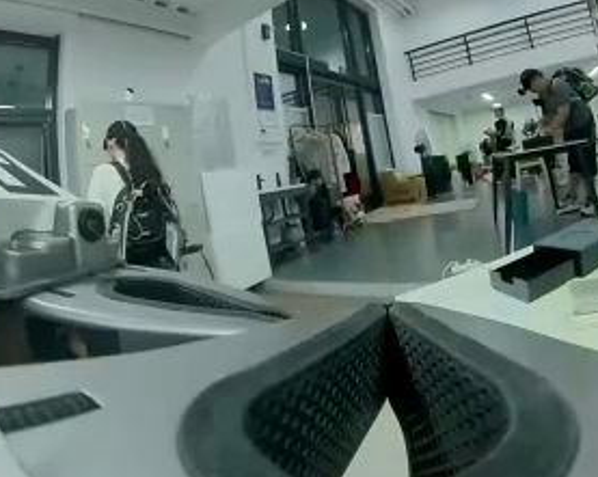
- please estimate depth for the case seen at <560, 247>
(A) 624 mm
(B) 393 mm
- A
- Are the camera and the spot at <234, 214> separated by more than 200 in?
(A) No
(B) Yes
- A
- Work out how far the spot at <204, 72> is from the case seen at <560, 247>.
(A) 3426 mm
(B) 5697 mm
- A
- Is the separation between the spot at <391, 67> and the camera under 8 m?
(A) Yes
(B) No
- A
